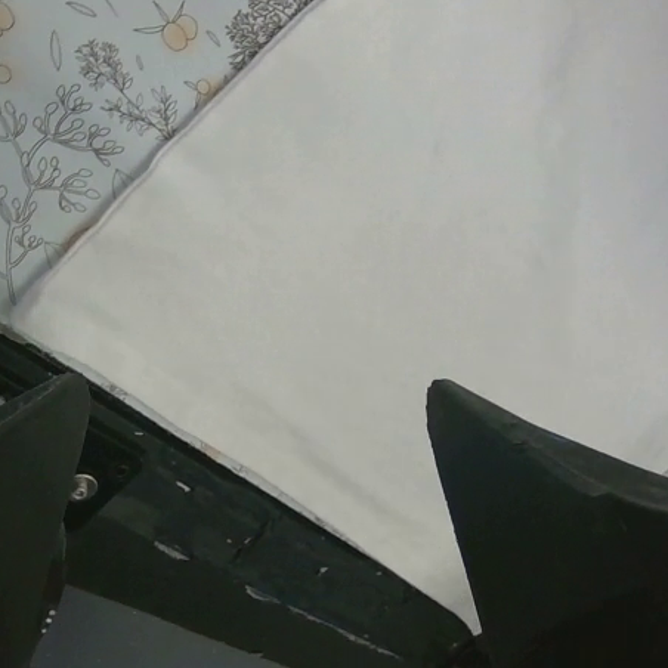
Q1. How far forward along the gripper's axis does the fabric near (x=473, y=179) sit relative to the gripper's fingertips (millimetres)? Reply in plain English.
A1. About 171 millimetres along the axis.

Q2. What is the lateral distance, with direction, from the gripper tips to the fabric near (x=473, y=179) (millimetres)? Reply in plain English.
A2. That's 112 millimetres right.

